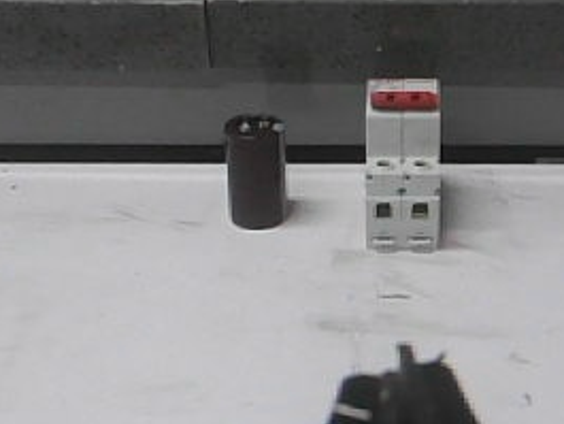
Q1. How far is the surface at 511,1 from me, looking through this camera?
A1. Estimated at 0.530 meters.

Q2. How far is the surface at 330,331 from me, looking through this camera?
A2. Estimated at 0.452 meters.

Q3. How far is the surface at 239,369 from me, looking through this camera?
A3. Estimated at 0.433 meters.

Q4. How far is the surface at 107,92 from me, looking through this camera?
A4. Estimated at 0.588 meters.

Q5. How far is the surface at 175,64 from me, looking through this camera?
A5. Estimated at 0.565 meters.

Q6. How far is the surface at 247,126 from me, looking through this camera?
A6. Estimated at 0.516 meters.

